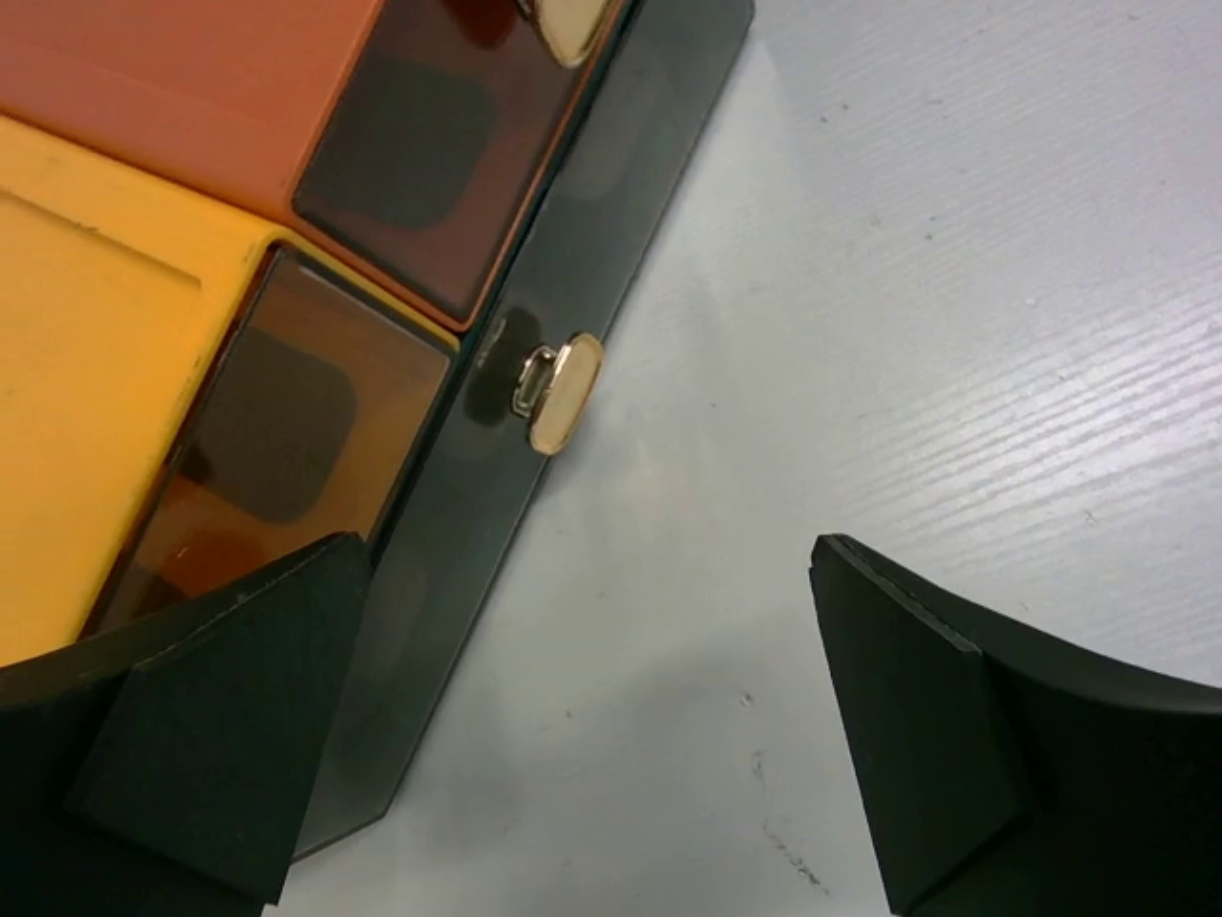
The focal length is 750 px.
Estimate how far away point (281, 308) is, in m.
0.14
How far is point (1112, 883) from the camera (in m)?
0.07
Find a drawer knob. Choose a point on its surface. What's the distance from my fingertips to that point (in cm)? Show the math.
Where the fingertips would meet: pixel (586, 551), depth ≈ 14.9 cm
Drawer knob: pixel (558, 381), depth ≈ 21.5 cm
Forward = object depth - fingertip depth = 21.5 - 14.9 = 6.6 cm
Right of the fingertips ≈ -1.1 cm
Down from the fingertips ≈ -4.2 cm
Straight-line distance = √(forward² + right² + down²) = √(6.6² + (-1.1)² + (-4.2)²) = 7.9 cm
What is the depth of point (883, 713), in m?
0.11
